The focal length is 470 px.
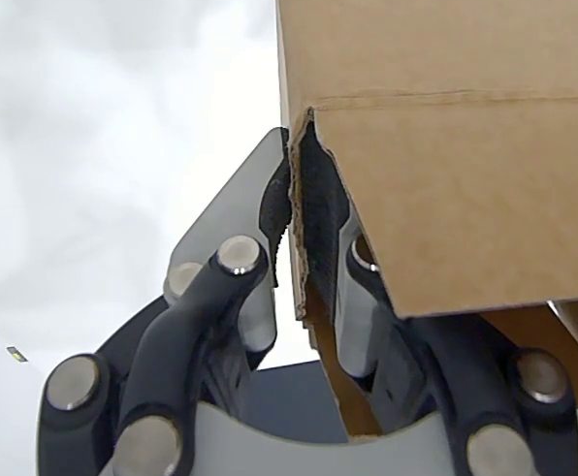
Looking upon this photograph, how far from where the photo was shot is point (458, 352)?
7.3 centimetres

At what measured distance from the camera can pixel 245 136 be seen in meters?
0.283

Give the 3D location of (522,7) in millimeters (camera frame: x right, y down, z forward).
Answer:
(54, -54, 97)

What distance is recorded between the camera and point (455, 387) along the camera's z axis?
0.226 ft

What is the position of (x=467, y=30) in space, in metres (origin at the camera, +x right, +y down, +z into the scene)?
(0.038, -0.044, 0.092)

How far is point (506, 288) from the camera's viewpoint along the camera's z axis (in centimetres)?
6.2

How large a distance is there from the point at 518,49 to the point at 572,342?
0.260 ft

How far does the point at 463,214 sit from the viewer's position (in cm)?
6.8

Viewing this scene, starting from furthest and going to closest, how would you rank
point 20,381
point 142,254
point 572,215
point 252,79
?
point 20,381 > point 142,254 > point 252,79 > point 572,215

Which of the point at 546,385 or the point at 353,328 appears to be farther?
the point at 353,328

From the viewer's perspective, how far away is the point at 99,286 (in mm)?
388

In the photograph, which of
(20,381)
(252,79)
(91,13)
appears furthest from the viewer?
(20,381)

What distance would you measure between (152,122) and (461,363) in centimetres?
23.6

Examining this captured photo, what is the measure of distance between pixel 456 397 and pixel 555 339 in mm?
70

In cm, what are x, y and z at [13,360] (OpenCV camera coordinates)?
(-106.4, 45.8, 197.8)

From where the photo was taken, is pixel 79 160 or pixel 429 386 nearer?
pixel 429 386

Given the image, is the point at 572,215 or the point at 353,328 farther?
the point at 353,328

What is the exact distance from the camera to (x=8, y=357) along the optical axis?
1.950 meters

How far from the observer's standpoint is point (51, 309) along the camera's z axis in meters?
0.404

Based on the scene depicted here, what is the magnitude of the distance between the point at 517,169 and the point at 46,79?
0.240 metres

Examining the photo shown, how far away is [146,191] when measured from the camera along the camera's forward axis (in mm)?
311

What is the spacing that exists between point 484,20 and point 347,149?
0.051 meters

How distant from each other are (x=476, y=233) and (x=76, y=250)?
0.334m
